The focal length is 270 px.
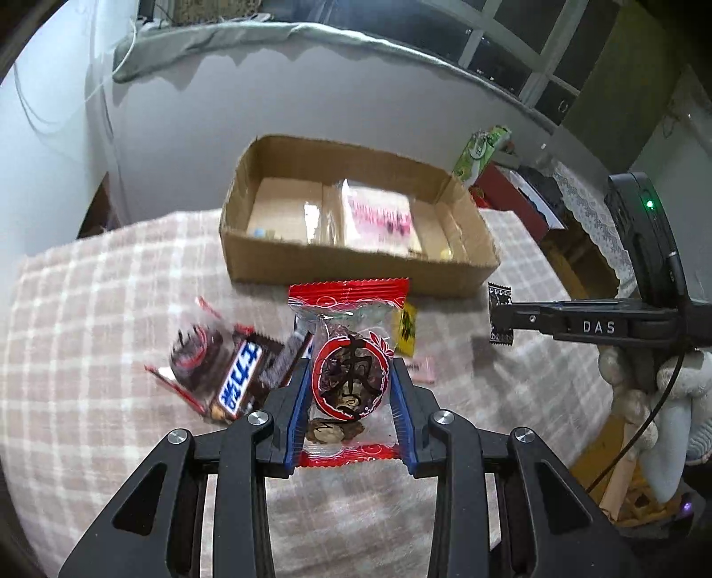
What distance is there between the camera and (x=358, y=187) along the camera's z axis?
0.279 m

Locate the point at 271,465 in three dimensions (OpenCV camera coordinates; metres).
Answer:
(-0.022, 0.047, 0.063)

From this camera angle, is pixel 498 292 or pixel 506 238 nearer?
pixel 498 292

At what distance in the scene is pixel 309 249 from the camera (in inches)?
7.63

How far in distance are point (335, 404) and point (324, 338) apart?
2.7 cm

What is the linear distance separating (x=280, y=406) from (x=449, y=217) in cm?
32.2

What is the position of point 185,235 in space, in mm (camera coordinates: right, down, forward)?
(-169, -61, 238)

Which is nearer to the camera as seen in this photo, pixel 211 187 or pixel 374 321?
pixel 374 321

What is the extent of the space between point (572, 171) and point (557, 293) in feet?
3.219

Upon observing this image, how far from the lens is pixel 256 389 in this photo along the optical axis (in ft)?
0.554

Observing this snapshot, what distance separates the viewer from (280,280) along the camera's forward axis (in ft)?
0.759

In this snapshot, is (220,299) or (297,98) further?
(297,98)

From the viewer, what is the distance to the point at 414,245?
255 mm

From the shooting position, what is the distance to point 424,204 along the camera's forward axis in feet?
1.167

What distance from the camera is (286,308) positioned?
22.8cm

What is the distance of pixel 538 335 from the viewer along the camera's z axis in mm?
291

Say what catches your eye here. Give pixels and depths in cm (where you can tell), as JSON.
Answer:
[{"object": "clear red-trimmed date snack packet", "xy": [349, 355]}, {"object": "checked tablecloth", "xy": [89, 355]}, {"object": "black candy", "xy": [499, 291], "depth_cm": 20.7}]

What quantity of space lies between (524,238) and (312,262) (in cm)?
40.0
